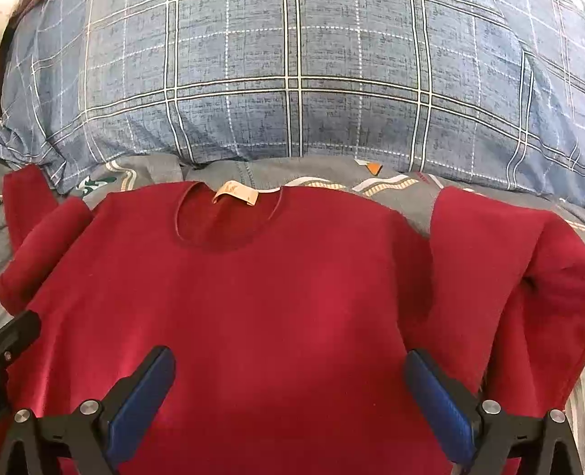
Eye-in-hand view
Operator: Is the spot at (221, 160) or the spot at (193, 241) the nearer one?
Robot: The spot at (193, 241) is closer to the camera.
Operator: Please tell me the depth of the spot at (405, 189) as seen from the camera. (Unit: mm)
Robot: It's 251 mm away.
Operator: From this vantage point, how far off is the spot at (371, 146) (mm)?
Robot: 321 mm from the camera.
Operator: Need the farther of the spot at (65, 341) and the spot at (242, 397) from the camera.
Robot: I'd go with the spot at (65, 341).
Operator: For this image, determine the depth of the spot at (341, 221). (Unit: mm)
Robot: Roughly 205 mm.
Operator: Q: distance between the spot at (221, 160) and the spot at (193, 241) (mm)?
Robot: Roughly 172 mm.
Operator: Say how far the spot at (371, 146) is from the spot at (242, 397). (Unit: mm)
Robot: Somewhere around 305 mm.
